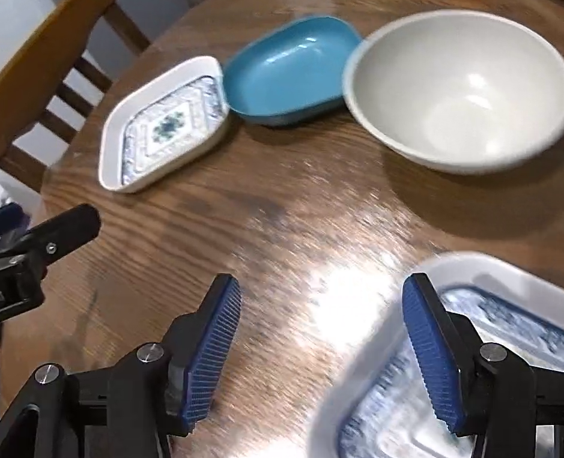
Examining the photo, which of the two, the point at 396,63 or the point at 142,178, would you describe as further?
the point at 142,178

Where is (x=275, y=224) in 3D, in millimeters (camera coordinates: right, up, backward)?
(-4, 3, -248)

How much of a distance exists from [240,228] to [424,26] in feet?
0.639

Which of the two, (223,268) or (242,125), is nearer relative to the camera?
(223,268)

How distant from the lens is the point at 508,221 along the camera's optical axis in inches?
7.40

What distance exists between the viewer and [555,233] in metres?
0.172

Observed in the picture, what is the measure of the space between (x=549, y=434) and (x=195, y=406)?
0.536 ft

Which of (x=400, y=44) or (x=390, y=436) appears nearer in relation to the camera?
(x=390, y=436)

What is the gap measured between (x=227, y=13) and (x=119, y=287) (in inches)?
15.35

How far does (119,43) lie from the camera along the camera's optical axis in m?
1.331

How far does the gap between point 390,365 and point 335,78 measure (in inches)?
9.05

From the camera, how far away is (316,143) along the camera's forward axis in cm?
27.0

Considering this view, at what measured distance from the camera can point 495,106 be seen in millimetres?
214

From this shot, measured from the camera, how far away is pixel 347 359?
0.189 m

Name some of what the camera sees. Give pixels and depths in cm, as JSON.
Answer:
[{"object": "large grey-white bowl", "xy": [462, 90], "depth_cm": 22.8}]

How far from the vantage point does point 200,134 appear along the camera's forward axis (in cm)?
32.2

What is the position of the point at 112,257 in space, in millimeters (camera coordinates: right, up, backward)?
(-144, -27, -292)

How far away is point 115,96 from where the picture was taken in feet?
1.456
